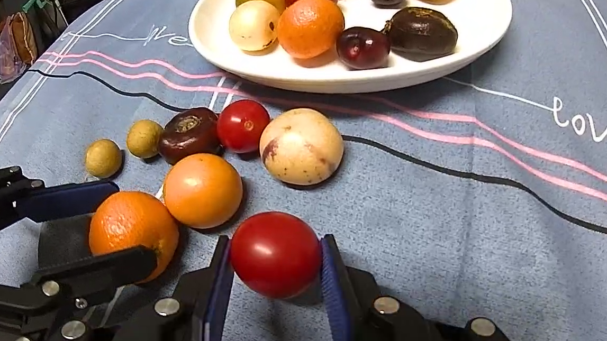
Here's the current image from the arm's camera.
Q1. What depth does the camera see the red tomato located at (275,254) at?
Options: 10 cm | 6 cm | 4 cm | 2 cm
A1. 10 cm

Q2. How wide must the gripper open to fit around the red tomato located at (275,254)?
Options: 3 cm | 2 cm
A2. 3 cm

